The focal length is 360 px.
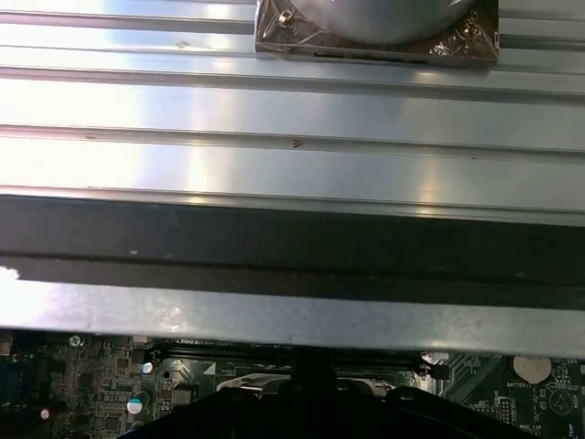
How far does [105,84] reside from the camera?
23.6 centimetres

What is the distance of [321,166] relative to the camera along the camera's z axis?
0.765 ft

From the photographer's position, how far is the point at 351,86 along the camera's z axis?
0.786ft

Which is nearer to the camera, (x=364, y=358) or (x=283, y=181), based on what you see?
(x=364, y=358)

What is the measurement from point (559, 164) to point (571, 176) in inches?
0.41

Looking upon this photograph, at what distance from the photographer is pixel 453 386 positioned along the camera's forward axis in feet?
0.627

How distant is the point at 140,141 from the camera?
233mm

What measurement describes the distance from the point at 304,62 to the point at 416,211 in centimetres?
12.2

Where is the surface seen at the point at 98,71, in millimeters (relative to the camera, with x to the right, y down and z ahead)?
(-126, -100, 236)

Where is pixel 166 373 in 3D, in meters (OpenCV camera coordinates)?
(-0.065, 0.079, 0.190)

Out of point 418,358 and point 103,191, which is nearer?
point 418,358

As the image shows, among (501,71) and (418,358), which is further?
(501,71)

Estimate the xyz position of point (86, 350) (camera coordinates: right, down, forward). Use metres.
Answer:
(-0.109, 0.068, 0.192)

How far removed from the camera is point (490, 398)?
19.0 centimetres

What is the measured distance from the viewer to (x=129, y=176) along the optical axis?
22.8cm

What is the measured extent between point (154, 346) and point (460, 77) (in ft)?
0.814

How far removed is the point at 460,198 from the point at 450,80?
80 millimetres

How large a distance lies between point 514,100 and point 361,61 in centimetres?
10.5

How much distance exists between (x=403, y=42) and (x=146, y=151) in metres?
0.179

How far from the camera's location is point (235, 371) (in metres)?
0.191

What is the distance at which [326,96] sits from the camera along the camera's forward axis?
0.238 m
